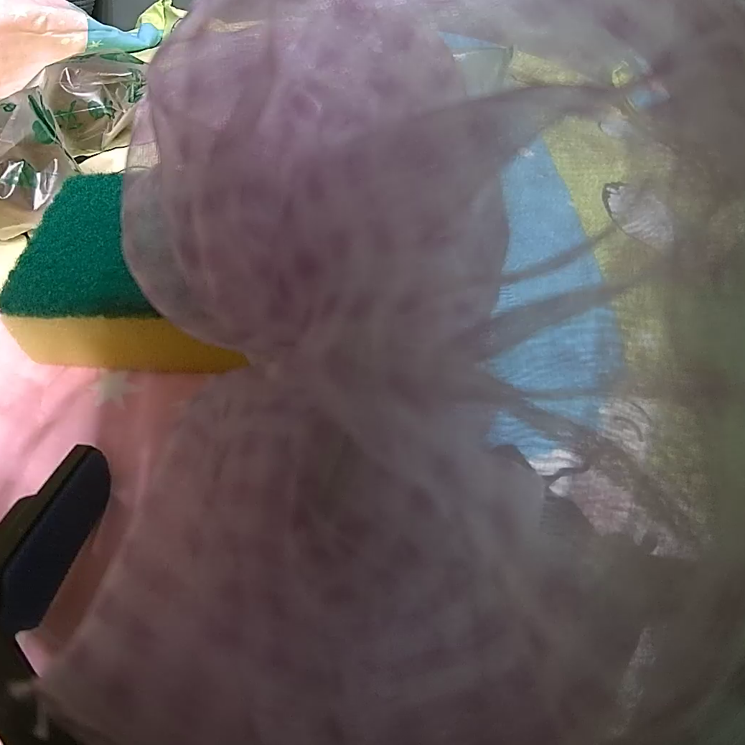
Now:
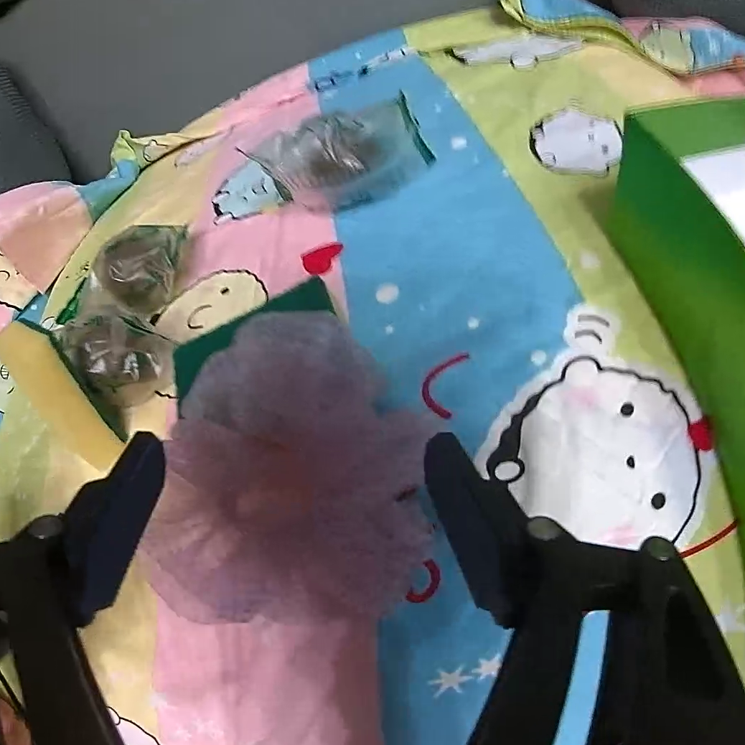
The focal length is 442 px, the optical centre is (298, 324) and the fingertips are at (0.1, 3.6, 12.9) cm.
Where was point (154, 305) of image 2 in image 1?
[87, 144]
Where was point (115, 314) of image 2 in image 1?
[31, 105]
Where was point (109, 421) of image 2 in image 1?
out of view
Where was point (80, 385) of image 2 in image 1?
out of view
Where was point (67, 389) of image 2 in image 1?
out of view
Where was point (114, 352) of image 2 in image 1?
[0, 146]
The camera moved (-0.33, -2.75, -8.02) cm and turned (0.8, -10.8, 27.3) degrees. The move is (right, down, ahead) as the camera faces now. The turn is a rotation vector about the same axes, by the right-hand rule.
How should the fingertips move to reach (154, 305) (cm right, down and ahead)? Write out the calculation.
Match in image 1: (87, 144)
Lens distortion: too large to triangulate
Estimated depth ≈ 30.8 cm
Right of the camera ≈ -10.4 cm
Down from the camera ≈ -1.4 cm
From the fingertips = (right, down, depth) - fingertips = (-10.4, -1.4, 30.8) - (0.1, 3.6, 12.9) = (-10.5, -5.0, 17.9) cm
If I closed now, would that point be between the fingertips? no
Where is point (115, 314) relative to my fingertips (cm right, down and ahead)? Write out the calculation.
Match in image 1: (31, 105)
Lens distortion: too large to triangulate
Estimated depth ≈ 23.5 cm
Right of the camera ≈ -10.4 cm
Down from the camera ≈ -0.6 cm
From the fingertips = (right, down, depth) - fingertips = (-10.4, -0.6, 23.5) - (0.1, 3.6, 12.9) = (-10.5, -4.2, 10.6) cm
If I closed now, would that point be between the fingertips? no
